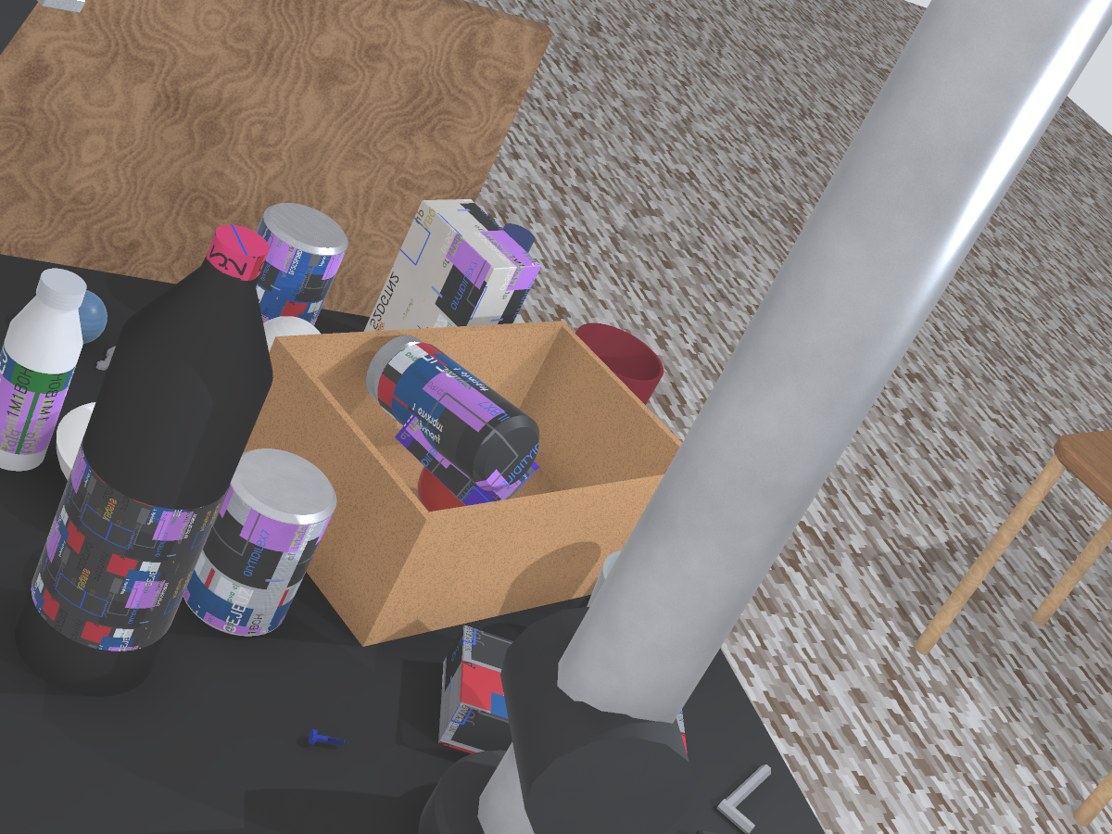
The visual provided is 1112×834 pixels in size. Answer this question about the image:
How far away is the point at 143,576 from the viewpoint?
961 mm

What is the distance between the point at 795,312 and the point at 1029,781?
204.6 cm

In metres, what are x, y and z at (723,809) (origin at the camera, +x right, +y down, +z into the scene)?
(0.119, 0.279, 1.171)

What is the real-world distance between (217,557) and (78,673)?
12.2cm

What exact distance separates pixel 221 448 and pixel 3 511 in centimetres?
26.2

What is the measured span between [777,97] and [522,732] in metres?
4.290

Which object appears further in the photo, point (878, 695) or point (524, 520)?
point (878, 695)

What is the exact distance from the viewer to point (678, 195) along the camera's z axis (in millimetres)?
4032

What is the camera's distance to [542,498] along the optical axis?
1.175 m

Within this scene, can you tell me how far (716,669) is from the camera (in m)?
1.311

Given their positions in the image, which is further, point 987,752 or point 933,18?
point 987,752

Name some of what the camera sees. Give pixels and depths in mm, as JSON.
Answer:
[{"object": "can", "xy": [260, 542], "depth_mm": 1060}]

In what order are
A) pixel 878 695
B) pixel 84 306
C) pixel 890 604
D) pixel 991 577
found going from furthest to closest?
pixel 991 577 → pixel 890 604 → pixel 878 695 → pixel 84 306

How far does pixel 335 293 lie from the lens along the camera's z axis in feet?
6.020

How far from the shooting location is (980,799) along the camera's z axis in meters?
2.548

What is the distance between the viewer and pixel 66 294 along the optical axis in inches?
42.50

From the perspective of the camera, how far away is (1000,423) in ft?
12.317

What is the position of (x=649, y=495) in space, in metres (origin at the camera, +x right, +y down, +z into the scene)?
(0.072, 0.060, 1.267)
